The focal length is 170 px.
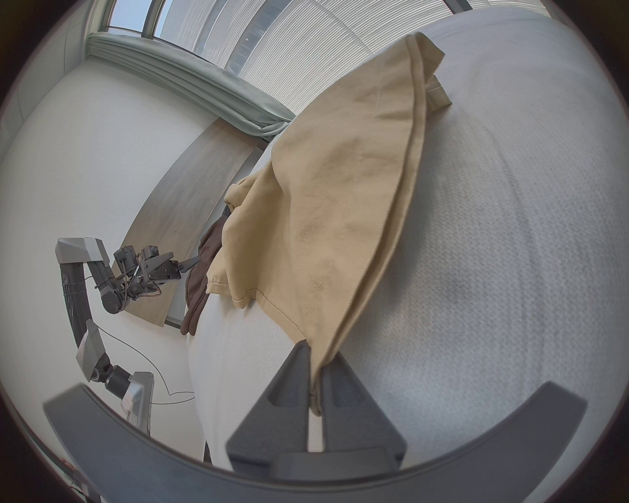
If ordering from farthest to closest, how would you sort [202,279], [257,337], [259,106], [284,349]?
[259,106], [202,279], [257,337], [284,349]

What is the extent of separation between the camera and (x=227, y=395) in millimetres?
141

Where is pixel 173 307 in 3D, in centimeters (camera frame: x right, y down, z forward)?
(-77.5, 30.4, 74.7)

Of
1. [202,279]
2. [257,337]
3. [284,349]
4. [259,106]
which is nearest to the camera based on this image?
[284,349]

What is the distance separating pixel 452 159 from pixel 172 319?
3.801 feet

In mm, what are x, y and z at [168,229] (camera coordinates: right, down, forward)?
(-821, -129, 769)

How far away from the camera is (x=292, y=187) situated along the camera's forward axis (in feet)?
0.347

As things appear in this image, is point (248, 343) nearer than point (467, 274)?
No

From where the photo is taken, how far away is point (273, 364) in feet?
0.367

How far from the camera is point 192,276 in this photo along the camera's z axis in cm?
51.6

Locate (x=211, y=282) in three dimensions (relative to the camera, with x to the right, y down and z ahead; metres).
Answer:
(-0.142, 0.041, 0.212)

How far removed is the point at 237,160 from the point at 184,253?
73.2 cm

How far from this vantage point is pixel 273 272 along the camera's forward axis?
0.153 metres

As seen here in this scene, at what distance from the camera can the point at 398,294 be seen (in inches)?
2.77

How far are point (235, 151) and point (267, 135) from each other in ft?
0.857

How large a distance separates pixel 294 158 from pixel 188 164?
1215 millimetres

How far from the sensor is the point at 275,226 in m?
0.152

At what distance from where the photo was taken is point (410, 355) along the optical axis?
0.178 ft

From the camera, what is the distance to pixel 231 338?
192mm

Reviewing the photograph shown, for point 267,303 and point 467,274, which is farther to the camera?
point 267,303

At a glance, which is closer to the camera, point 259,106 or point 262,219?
point 262,219

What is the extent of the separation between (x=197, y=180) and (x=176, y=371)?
1.196 metres

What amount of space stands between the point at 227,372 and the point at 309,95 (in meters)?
1.466
